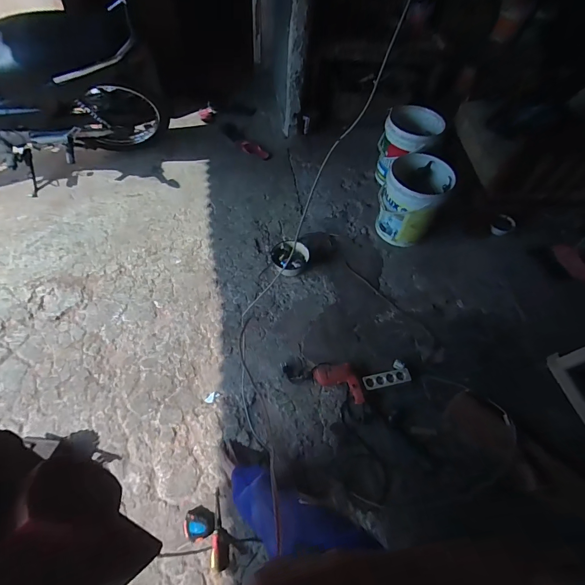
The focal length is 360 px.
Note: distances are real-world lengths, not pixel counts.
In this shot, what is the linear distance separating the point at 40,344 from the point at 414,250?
5.692 ft

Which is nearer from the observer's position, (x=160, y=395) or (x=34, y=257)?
(x=160, y=395)

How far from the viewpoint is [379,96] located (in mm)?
2295

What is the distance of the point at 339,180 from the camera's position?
208.7 centimetres

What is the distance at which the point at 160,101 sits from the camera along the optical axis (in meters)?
1.945

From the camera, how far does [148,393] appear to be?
139.6cm

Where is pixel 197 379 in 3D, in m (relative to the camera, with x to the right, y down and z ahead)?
(-0.387, 0.353, 1.448)

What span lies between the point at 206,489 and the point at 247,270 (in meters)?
0.943

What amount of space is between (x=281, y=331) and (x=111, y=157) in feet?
4.710

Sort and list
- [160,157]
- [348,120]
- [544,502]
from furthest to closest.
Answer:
1. [348,120]
2. [160,157]
3. [544,502]

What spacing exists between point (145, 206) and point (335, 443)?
1.538m

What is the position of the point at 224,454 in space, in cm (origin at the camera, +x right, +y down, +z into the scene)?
(-22.7, 53.8, 118.3)

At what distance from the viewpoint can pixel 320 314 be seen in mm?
1624

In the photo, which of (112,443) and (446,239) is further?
(446,239)

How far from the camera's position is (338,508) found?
4.018 feet

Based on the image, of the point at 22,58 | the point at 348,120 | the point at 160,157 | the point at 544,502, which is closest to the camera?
the point at 544,502

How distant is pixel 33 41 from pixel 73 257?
94.9 cm

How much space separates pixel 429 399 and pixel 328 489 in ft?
1.711

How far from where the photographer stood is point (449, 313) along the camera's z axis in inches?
65.59

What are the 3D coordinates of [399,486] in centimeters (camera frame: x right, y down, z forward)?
(38.6, 69.9, 128.2)

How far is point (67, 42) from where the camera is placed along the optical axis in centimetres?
168.5

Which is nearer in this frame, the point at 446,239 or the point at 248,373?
the point at 248,373

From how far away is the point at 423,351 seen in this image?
5.335 ft
